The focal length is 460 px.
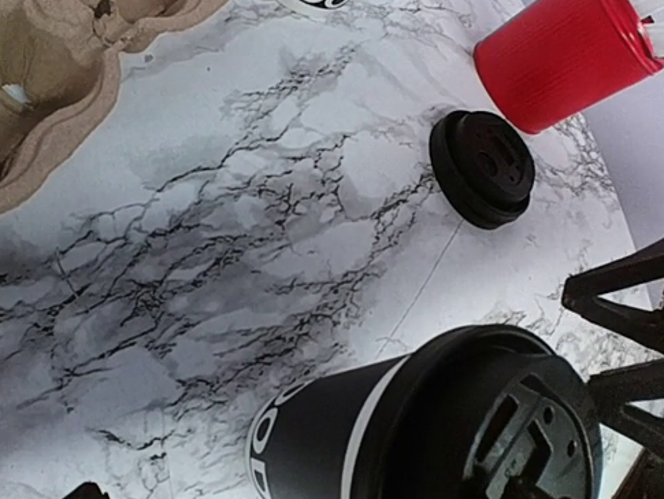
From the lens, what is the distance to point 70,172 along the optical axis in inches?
7.06

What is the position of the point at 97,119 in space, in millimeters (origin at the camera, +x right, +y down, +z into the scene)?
(-85, -48, 150)

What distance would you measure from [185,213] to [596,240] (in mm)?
409

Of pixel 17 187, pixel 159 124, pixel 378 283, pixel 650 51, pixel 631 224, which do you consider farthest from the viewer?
pixel 631 224

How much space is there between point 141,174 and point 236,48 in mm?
102

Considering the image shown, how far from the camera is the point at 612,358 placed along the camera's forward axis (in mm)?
390

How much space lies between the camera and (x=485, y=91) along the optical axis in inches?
15.04

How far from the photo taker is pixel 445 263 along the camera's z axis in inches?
11.31

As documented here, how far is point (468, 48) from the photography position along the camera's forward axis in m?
0.39

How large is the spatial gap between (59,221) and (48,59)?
0.230 ft

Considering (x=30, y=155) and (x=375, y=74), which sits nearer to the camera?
(x=30, y=155)

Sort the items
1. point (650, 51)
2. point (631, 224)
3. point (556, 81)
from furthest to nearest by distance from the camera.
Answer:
point (631, 224) > point (556, 81) > point (650, 51)

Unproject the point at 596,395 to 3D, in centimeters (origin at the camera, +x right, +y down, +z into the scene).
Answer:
(9.1, 4.8, 13.6)

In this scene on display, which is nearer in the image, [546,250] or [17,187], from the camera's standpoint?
[17,187]

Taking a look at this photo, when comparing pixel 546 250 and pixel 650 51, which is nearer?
pixel 650 51

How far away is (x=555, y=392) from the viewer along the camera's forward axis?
0.11 meters

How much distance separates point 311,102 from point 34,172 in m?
0.17

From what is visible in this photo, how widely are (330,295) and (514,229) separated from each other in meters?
0.18

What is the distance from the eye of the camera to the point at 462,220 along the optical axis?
0.31 m

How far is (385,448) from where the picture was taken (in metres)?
0.10

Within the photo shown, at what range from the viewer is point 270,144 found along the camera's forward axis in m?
0.24

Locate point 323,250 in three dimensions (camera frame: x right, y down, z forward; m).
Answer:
(-0.004, 0.000, 0.239)

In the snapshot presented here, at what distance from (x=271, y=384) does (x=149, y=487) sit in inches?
2.84
